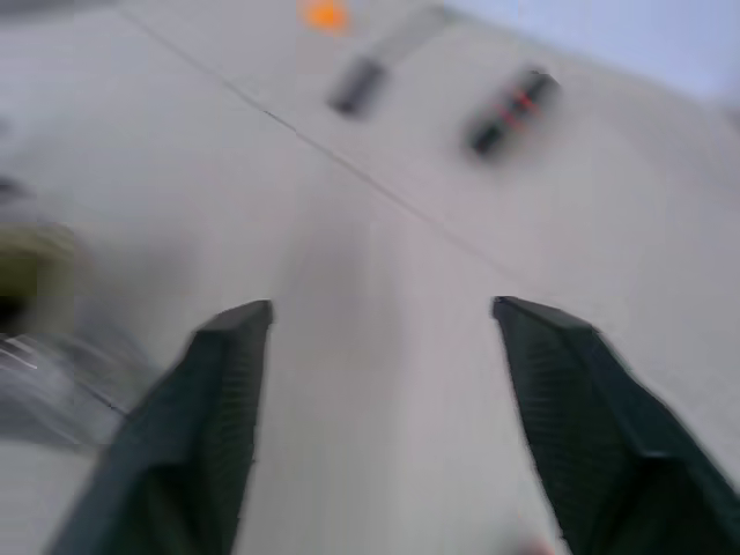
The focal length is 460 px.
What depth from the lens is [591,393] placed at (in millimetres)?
65

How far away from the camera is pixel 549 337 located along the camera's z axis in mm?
76

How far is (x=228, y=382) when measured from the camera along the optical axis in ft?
0.22

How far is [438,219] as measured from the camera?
0.38 meters

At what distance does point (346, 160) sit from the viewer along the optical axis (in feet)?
1.39

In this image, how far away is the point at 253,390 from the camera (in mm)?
82

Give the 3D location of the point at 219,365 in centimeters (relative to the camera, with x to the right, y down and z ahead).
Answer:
(-2.1, 1.3, 6.7)

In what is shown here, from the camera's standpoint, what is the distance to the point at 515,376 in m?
0.09

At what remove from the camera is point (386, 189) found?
400 mm

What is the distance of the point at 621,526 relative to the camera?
64 millimetres
